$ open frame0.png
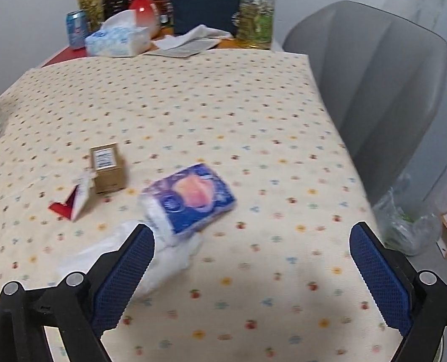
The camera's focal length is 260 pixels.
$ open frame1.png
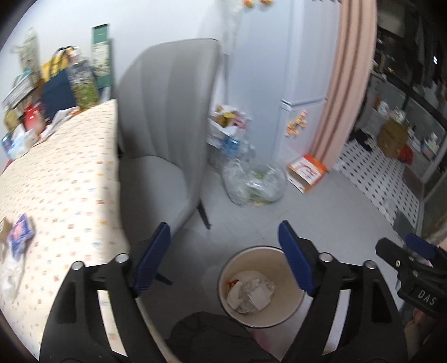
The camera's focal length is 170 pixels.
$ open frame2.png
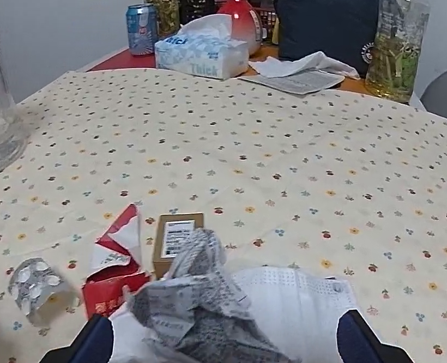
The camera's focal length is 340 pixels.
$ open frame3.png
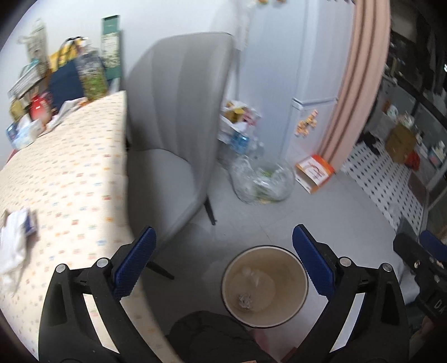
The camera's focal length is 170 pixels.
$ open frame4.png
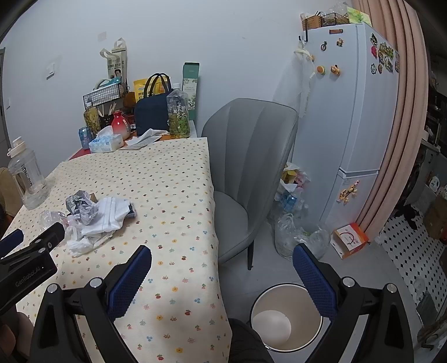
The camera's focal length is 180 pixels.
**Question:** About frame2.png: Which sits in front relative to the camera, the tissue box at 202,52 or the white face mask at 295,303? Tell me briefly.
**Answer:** Looks like the white face mask.

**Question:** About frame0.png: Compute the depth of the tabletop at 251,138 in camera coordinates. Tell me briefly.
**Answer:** 0.306 meters from the camera.

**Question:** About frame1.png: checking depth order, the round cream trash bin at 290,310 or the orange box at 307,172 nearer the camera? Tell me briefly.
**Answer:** Pretty sure it's the round cream trash bin.

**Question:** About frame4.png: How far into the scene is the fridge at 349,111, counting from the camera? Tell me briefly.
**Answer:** Close to 0.697 meters.

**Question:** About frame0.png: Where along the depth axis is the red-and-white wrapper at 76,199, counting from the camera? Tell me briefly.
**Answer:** Approximately 0.215 meters.

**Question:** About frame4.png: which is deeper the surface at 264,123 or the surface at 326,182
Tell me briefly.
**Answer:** The surface at 326,182 is the more distant one.

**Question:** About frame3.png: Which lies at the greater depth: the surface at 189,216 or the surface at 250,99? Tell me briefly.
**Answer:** The surface at 250,99 lies farther out.

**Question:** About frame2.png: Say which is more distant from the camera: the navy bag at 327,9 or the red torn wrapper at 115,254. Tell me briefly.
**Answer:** Probably the navy bag.

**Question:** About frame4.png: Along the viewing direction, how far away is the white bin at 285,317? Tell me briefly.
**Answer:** Roughly 0.544 meters from the viewpoint.

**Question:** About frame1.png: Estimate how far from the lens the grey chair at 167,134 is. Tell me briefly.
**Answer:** Approximately 0.605 meters.

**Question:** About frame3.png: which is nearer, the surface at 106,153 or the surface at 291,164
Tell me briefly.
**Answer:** The surface at 106,153.

